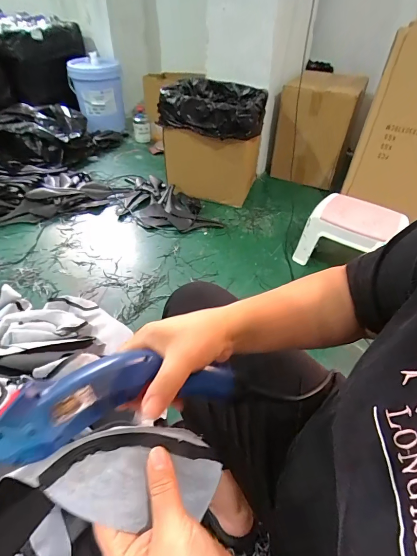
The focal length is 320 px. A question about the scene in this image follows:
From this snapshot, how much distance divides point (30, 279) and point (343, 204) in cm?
109.0

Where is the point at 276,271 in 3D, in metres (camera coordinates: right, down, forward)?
(0.247, -0.022, 1.162)

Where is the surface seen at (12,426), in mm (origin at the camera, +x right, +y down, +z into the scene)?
(-134, 102, 218)

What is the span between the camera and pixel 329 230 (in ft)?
3.41

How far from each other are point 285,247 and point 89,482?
3.630 ft

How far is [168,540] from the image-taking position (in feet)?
0.69

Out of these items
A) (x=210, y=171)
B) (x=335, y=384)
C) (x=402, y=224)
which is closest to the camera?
(x=335, y=384)

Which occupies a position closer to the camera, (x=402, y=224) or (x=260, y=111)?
(x=402, y=224)

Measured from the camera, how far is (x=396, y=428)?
208 millimetres

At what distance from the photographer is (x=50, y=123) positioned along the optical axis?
1537 mm

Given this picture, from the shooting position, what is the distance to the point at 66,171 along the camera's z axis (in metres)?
1.54

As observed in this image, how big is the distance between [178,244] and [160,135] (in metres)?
0.95

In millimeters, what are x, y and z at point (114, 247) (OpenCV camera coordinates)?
(-355, -115, 1204)

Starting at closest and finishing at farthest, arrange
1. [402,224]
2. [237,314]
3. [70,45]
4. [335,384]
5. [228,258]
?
[237,314]
[335,384]
[402,224]
[228,258]
[70,45]

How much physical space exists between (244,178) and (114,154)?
0.80m

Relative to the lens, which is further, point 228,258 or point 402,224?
point 228,258

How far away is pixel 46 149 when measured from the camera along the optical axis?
1.58m

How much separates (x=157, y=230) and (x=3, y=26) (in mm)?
1274

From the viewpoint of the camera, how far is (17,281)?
1057 mm

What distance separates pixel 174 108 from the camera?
1.22m

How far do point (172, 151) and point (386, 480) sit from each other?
1.30 m

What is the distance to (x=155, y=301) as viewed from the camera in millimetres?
1028

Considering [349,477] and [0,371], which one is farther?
[0,371]
